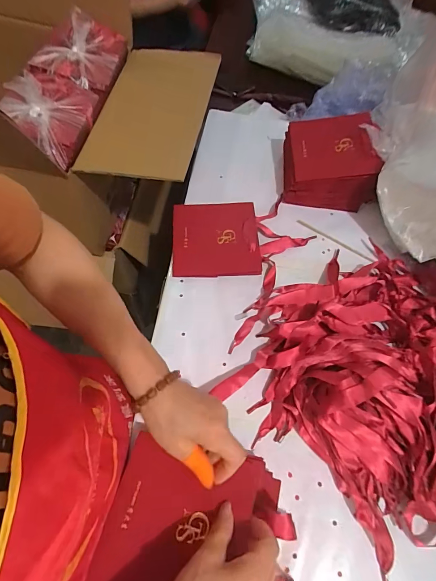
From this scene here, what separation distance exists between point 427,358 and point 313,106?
22.65 inches

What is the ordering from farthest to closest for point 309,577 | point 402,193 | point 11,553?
point 402,193
point 309,577
point 11,553

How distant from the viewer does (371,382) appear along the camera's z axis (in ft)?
1.232

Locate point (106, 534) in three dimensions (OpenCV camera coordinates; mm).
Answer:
(-107, 235, 314)

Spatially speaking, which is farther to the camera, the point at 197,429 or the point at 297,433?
the point at 297,433

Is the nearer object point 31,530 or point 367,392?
point 31,530

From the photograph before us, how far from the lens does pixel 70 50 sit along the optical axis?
1.981ft

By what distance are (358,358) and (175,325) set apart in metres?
0.250

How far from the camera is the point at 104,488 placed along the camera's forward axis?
1.054ft

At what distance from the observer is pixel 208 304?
1.629 feet

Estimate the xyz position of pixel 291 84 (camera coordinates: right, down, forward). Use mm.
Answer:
(219, -612, 968)

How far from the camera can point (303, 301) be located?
49.2cm

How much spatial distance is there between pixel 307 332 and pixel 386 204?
10.14 inches

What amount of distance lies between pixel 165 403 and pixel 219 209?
363 millimetres

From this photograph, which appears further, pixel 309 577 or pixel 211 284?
pixel 211 284

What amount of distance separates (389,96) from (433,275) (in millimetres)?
345

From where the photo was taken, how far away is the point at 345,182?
55.0cm

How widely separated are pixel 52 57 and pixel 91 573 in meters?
0.778

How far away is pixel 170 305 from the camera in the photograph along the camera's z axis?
494mm

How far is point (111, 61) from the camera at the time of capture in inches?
25.08

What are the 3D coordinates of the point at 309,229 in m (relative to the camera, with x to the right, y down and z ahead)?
(0.163, -0.108, 0.580)

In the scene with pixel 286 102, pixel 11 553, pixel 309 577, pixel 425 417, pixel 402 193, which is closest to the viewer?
pixel 11 553

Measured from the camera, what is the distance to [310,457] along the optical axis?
0.404 meters
